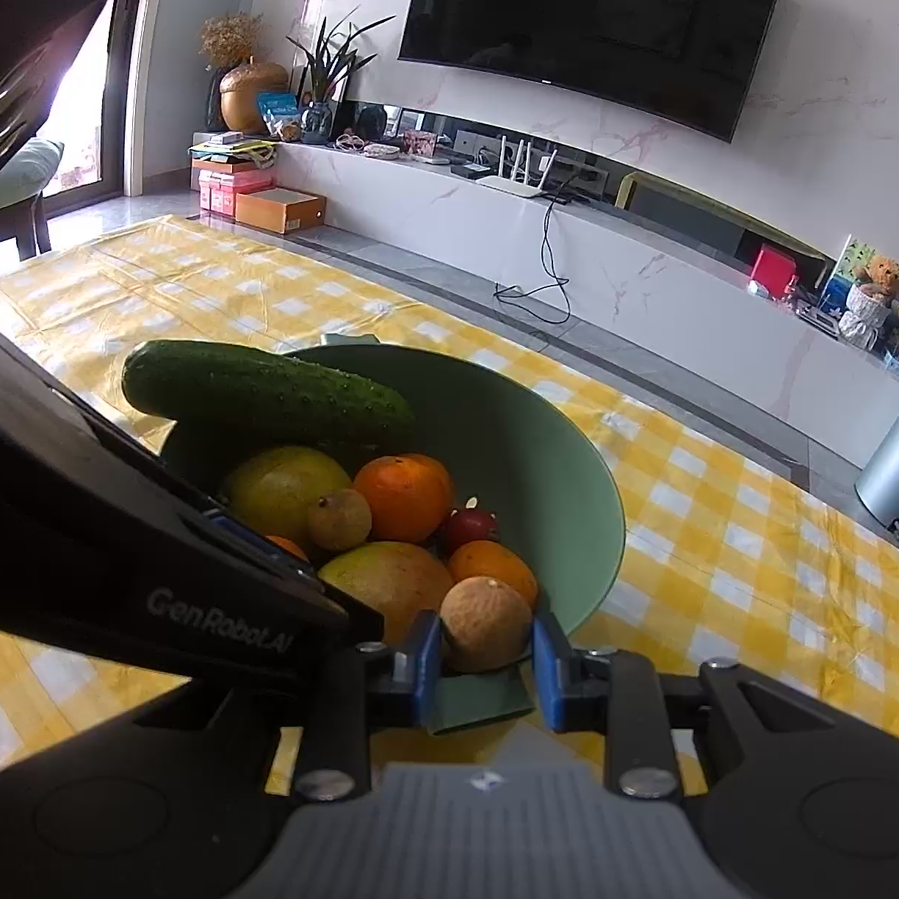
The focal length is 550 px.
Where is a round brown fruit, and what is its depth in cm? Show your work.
Location: (486, 618)
Endpoints: (479, 577), (495, 668)
Apparent size = √((495 - 479)² + (668 - 577)²) = 92 px
Real size ≈ 2.5 cm
Depth = focal length · real size / apparent size = 550 · 2.5 / 92 = 14.9 cm
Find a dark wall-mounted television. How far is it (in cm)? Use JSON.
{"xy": [681, 61], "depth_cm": 115.5}
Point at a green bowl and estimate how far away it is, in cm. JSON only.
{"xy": [510, 452], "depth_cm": 29.1}
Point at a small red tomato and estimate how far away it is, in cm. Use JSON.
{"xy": [469, 525], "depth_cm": 27.1}
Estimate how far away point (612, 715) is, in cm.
7.7
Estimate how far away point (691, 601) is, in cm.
30.6
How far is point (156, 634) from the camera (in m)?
0.063
